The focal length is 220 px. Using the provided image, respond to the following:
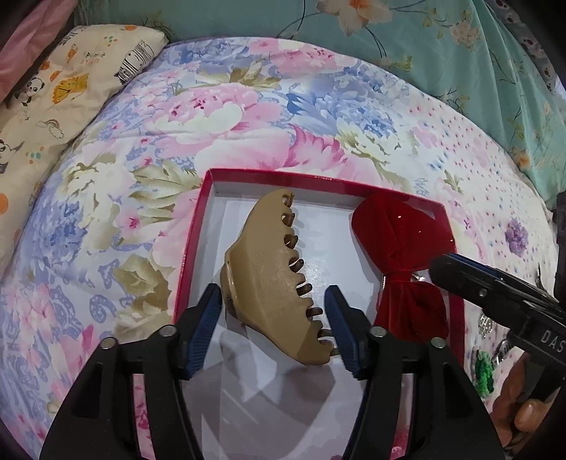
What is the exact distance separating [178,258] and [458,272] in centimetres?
17.9

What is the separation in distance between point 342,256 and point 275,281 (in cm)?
6.5

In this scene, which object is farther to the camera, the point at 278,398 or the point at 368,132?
the point at 368,132

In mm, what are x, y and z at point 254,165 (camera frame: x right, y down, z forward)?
(-16, -58, 182)

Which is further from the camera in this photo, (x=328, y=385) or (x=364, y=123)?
(x=364, y=123)

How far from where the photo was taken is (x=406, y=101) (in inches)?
9.56

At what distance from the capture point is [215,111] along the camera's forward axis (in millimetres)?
206

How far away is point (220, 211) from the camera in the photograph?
16.0 centimetres

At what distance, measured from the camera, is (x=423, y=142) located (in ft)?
0.775

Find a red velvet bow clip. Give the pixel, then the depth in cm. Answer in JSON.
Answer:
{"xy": [404, 247], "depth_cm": 14.6}

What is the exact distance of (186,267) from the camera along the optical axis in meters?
0.120

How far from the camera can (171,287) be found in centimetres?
13.4

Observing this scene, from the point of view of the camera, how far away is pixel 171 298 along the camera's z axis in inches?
5.14

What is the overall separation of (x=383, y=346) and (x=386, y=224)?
107 millimetres

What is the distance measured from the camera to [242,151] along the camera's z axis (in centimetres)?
18.6

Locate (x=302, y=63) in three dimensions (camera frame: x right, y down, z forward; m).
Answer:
(0.039, -0.228, 0.228)

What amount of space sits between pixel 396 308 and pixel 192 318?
128 mm
